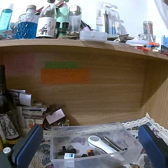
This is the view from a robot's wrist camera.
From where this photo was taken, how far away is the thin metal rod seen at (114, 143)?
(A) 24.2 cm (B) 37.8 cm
(B)

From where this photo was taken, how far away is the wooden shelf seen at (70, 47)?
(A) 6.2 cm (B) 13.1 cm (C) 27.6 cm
(C)

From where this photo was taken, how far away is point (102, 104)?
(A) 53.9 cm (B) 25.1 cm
(A)

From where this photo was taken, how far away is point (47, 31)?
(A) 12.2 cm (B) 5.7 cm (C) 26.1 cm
(C)

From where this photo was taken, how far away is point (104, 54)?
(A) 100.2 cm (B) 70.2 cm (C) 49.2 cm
(C)

